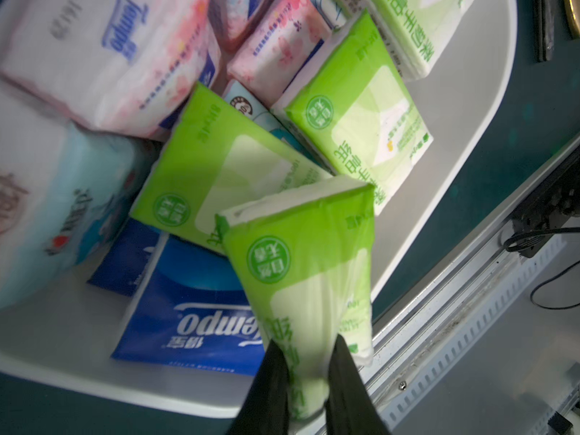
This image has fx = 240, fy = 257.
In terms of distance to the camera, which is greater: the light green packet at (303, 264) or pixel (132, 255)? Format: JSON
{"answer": "pixel (132, 255)"}
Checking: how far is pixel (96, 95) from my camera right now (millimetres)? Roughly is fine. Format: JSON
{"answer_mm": 69}
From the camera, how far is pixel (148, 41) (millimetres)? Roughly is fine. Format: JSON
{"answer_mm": 70}
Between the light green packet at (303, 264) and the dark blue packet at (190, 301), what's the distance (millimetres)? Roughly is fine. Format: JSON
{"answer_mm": 63}
